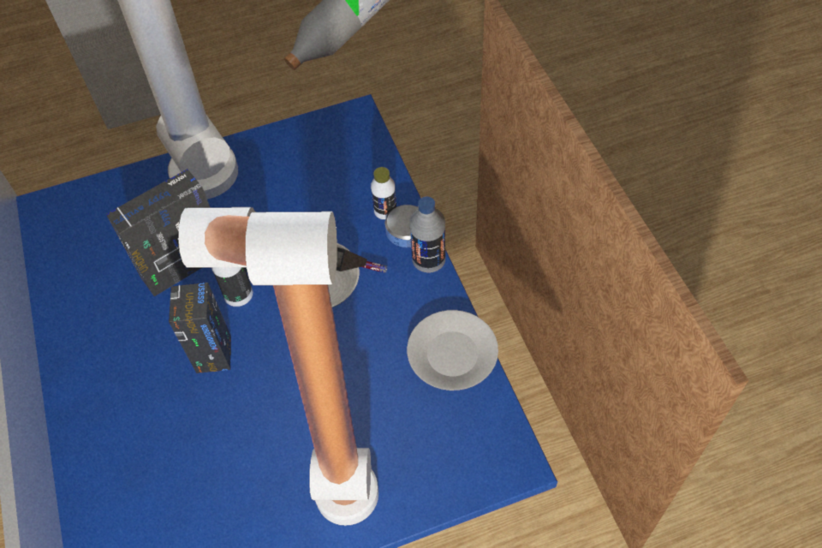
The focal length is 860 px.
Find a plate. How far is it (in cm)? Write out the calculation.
Location: (452, 350)
Edge pixels: (408, 350), (497, 350)
Size in pixels = 497 - 408 = 89 px
Real size ≈ 16.0 cm
Distance = focal length · real size / size in pixels = 860 · 16.0 / 89 = 154.6 cm
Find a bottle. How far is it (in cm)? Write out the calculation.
Location: (427, 236)
Edge pixels: (410, 234), (444, 234)
Size in pixels = 444 - 410 = 34 px
Real size ≈ 6.2 cm
Distance = focal length · real size / size in pixels = 860 · 6.2 / 34 = 156.8 cm
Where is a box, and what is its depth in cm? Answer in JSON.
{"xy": [158, 229], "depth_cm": 151.9}
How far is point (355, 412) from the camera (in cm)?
148.4
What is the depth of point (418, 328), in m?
1.550
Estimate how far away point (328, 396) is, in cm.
110.4
